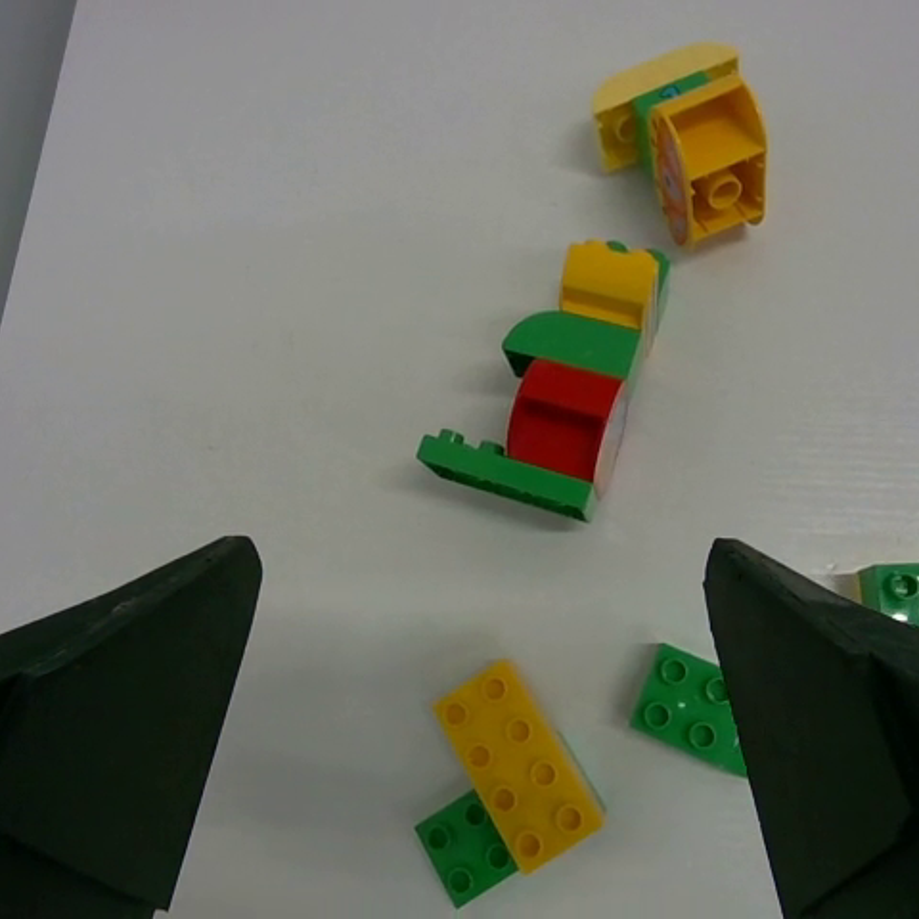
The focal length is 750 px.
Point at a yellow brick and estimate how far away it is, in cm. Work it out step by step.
Location: (529, 784)
Edges: (467, 682), (568, 849)
Size in pixels = √((568 - 467)² + (849 - 682)²) = 195 px
Physical size ≈ 6.3 cm
Depth = focal length × physical size / size in pixels = 750 × 6.3 / 195 = 24.2 cm
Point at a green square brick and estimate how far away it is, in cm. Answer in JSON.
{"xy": [682, 709], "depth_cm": 25.7}
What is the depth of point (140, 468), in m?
0.34
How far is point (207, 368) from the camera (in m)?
0.35
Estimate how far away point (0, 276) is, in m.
0.44
